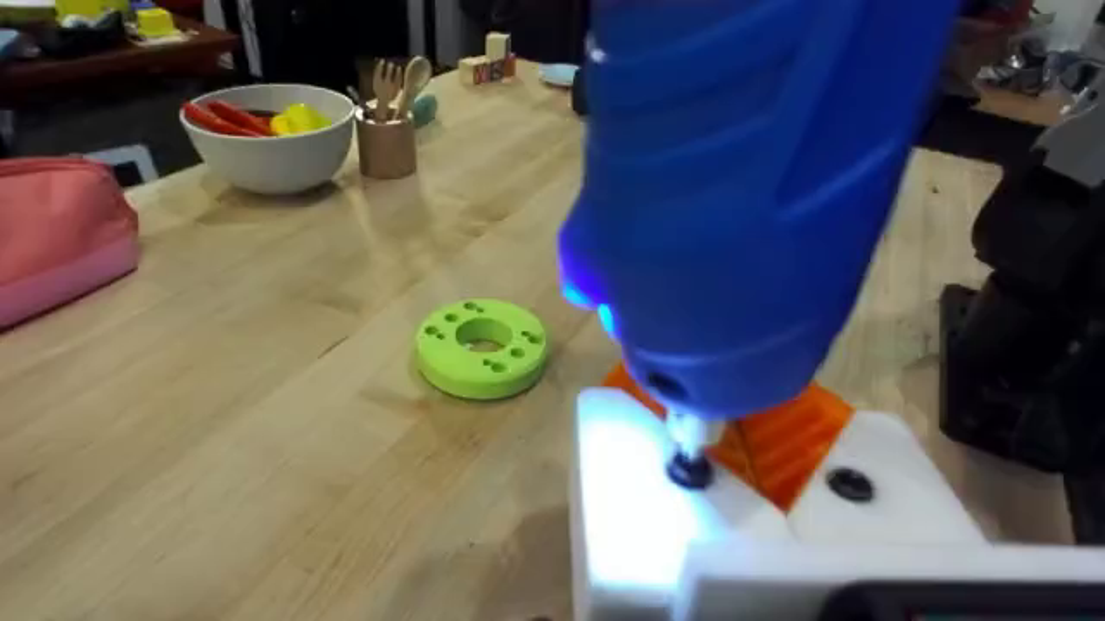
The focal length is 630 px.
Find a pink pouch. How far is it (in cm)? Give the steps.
Location: (61, 233)
Edge pixels: (69, 156), (69, 301)
Span in pixels = 301 − 156 = 145 px
True span ≈ 10.9 cm
Depth = focal length × true span / span in pixels = 630 × 10.9 / 145 = 47.4 cm
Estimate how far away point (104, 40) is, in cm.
124.9
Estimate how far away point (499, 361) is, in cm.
40.1
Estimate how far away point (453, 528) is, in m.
0.32
